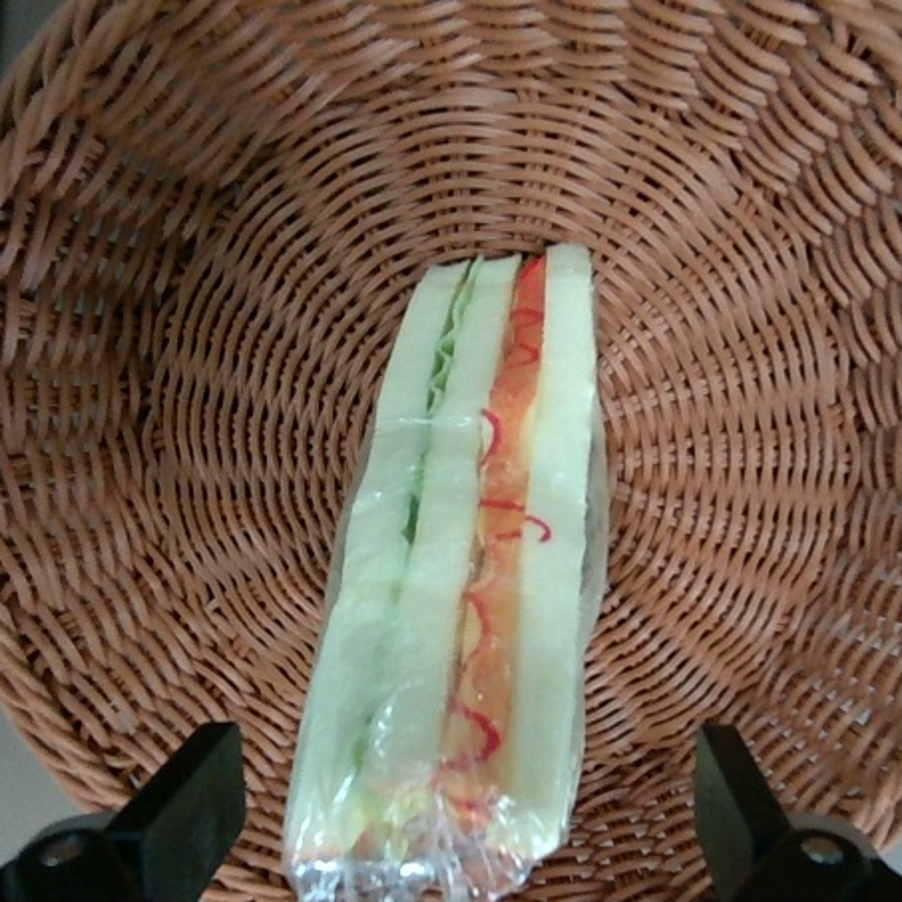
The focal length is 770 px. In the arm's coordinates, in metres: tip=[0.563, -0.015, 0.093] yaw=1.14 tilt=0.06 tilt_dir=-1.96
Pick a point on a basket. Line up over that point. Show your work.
Basket: at (216, 190)
Going straight down, the gripper lands at: (475, 735)
Error right in the image ≈ -0.081 m
Error up in the image ≈ 0.127 m
Image right, in the arm's axes = (cos(yaw), sin(yaw)) = (cos(1.14), sin(1.14)) = (0.418, 0.909)
Image up, in the arm's axes = (-sin(yaw), cos(yaw)) = (-0.909, 0.418)
Move = error right · image right + error up · image up = -0.081 · (0.418, 0.909) + 0.127 · (-0.909, 0.418) = (-0.149, -0.021) m
Goal = tip + move = (0.563, -0.015) + (-0.149, -0.021) = (0.414, -0.036) m
Distance to move = √((-0.149)² + (-0.021)²) = 0.150 m
Lined up before moving (within 0.02 m)? 0.150 ≥ 0.02, so no
